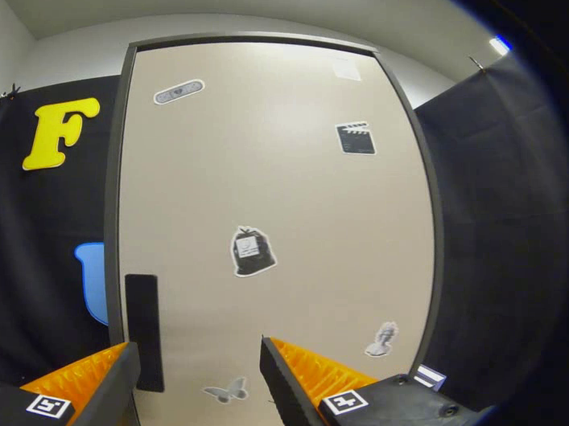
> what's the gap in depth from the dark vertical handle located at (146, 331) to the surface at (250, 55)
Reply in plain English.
From the viewpoint, the surface at (250, 55) is farther than the dark vertical handle located at (146, 331) by approximately 94 mm.
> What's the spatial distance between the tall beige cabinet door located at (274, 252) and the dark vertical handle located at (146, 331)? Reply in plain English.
The tall beige cabinet door located at (274, 252) and the dark vertical handle located at (146, 331) sit about 143 mm from each other.
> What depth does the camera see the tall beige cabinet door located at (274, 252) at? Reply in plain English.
In this image, the depth of the tall beige cabinet door located at (274, 252) is roughly 230 mm.
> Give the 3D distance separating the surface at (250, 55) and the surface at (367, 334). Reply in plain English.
A straight line from the surface at (250, 55) to the surface at (367, 334) would be 388 mm long.
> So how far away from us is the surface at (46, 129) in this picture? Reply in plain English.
The surface at (46, 129) has a depth from the camera of 585 mm.
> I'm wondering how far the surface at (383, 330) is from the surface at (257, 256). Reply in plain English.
Measured point to point, the surface at (257, 256) and the surface at (383, 330) are 171 mm apart.
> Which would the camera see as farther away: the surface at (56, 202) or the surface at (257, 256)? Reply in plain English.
Between the surface at (56, 202) and the surface at (257, 256), the one lying at greater depth is the surface at (56, 202).
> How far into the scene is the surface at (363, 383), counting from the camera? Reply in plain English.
The distance between the lens and the surface at (363, 383) is 86 mm.
